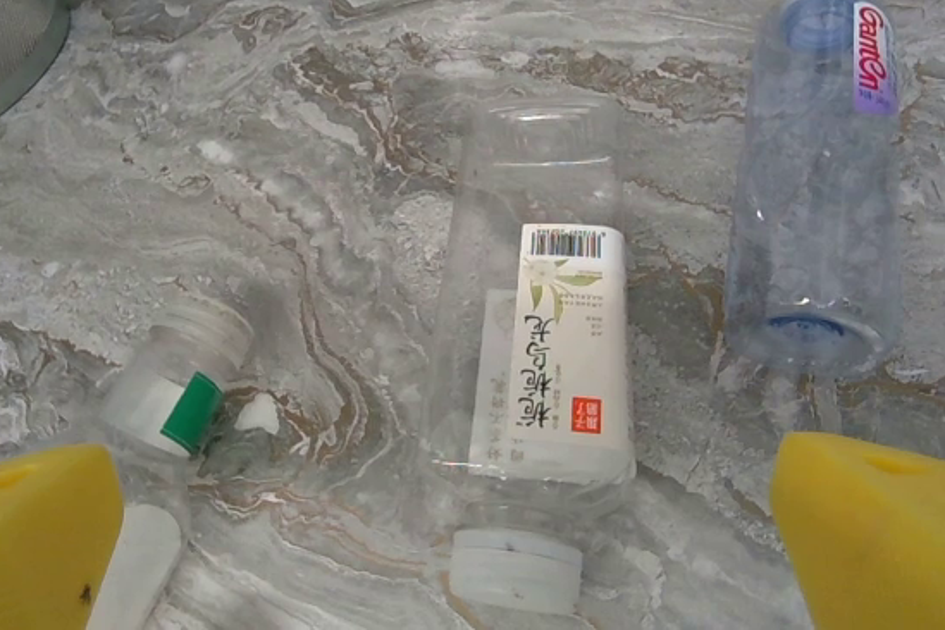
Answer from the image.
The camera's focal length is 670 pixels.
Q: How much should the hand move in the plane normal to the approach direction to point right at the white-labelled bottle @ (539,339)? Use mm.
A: Right: 33 mm and down: 61 mm.
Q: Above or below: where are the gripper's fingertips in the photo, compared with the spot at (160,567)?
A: Above.
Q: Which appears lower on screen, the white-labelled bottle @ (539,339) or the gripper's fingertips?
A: The gripper's fingertips.
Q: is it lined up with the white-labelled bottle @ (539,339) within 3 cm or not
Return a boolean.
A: False
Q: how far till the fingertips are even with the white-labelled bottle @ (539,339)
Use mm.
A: ~116 mm.
